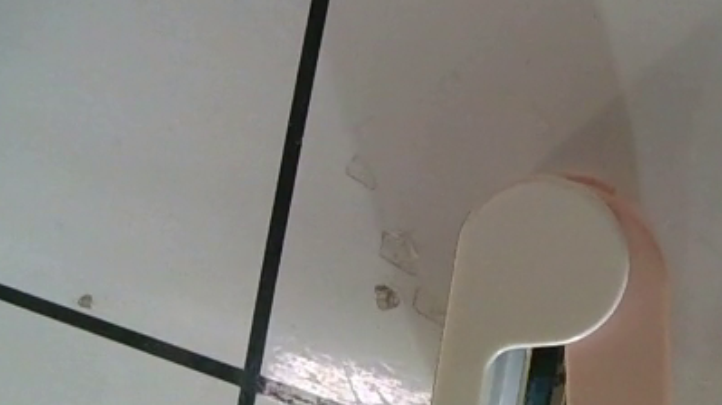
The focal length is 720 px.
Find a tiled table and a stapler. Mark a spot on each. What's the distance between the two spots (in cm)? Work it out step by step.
Tiled table: pixel (91, 91), depth ≈ 16.0 cm
Stapler: pixel (552, 380), depth ≈ 12.0 cm
Offset in the image plane ≈ 11.2 cm
Depth offset = 16.0 − 12.0 = 4.0 cm
Distance = √(offset in the image plane² + depth offset²) = √(11.2² + 4.0²) = 11.9 cm
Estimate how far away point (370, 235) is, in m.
0.143
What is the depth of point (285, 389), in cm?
15.1
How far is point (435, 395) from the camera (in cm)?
11.6
